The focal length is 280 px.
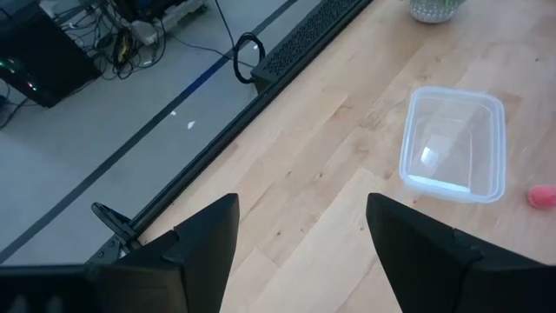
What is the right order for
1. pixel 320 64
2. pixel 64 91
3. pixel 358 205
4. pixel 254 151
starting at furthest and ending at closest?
1. pixel 64 91
2. pixel 320 64
3. pixel 254 151
4. pixel 358 205

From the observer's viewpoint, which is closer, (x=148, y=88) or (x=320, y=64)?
(x=320, y=64)

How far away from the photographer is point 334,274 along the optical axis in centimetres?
36.9

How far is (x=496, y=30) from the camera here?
526mm

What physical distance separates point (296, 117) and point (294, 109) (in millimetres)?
20

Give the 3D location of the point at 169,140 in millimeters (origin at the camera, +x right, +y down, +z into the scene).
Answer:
(-688, -118, 1748)

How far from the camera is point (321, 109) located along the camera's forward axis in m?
0.505

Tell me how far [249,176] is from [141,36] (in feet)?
7.021

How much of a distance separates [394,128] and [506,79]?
0.694 ft

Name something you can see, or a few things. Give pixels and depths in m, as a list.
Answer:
- box (452, 143): 0.429 m

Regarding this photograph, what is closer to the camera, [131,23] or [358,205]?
[358,205]

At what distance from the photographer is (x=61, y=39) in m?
2.010

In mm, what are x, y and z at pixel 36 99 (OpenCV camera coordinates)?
(-1827, -448, 2081)

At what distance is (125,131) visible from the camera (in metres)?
1.860

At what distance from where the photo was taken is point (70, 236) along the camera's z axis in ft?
4.969

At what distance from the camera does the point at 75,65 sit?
6.995ft

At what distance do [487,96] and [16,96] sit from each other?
3078 millimetres

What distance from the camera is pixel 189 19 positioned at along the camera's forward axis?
235.9 cm
